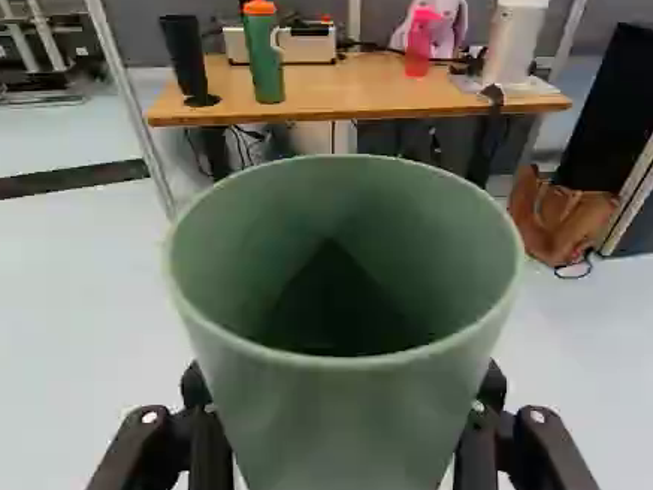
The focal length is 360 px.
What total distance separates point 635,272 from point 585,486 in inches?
69.29

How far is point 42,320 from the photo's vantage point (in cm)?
129.5

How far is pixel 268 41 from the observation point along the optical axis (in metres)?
0.820

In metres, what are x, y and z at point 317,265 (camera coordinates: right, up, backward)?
(-0.003, -0.007, -0.124)

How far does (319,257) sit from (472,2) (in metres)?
1.594

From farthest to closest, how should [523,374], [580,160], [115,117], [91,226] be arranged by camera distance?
[115,117], [91,226], [580,160], [523,374]

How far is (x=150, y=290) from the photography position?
4.561 ft

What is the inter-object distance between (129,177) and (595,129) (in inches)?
91.38

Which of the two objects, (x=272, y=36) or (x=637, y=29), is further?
(x=637, y=29)

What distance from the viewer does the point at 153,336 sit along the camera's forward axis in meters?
1.220

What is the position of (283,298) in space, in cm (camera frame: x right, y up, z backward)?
(-1.5, -1.9, -12.5)

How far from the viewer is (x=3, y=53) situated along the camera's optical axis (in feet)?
10.021

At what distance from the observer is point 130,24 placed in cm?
128.7

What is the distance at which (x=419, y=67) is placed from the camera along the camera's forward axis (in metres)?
1.065

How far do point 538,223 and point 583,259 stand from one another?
29.1 cm

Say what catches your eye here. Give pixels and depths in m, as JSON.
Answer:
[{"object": "wooden table", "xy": [380, 103], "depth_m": 0.906}, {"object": "pink bottle", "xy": [419, 44], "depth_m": 1.028}, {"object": "brown bag", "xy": [559, 218], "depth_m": 1.305}, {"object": "black cup", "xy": [186, 59], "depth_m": 0.899}, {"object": "orange lid", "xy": [259, 6], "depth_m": 0.789}, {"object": "plush toy", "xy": [447, 11], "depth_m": 1.083}]

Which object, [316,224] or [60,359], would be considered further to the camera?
[60,359]

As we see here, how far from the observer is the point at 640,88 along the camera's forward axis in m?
1.200
